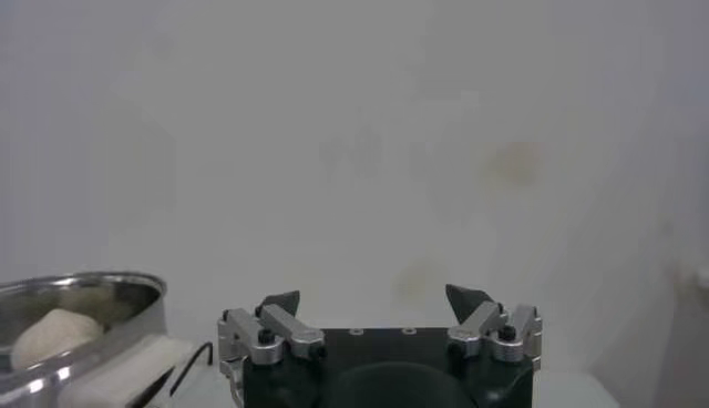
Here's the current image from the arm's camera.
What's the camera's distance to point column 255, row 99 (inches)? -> Its depth is about 21.6 inches.
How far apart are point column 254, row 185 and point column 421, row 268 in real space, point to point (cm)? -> My estimate is 29.1 centimetres.
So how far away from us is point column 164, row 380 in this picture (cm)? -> It's roughly 32.8 centimetres from the lens.
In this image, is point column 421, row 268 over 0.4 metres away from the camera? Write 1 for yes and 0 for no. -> 1
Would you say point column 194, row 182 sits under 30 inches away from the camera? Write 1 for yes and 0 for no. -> 1
